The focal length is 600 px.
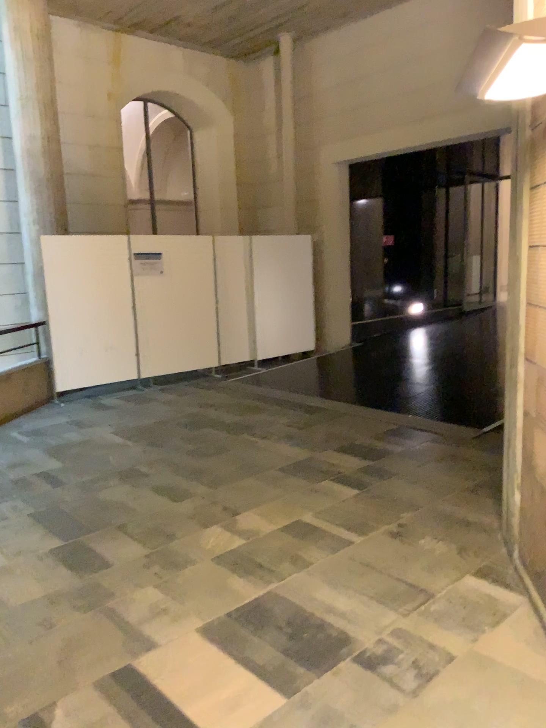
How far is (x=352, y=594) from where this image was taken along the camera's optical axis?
111 inches

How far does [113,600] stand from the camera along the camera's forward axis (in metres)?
2.86

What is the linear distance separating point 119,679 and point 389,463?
2.72m

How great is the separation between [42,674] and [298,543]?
1459 millimetres

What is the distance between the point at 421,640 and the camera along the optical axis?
2.48 meters

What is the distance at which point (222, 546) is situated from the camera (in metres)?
3.36

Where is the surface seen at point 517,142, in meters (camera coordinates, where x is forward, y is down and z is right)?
(2.96, -1.08, 1.19)

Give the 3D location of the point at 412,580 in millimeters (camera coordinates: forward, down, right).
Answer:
(2928, 1060, 671)

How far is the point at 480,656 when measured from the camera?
237cm

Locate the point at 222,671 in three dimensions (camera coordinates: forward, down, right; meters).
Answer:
(2.33, 1.19, -0.20)

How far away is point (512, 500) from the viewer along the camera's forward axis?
297 centimetres

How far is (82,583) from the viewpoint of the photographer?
3018 mm

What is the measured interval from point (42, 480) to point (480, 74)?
3.89m

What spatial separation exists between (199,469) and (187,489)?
1.27ft

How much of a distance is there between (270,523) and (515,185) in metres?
2.29

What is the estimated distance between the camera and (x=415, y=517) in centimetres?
360

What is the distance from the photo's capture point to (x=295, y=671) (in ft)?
7.58
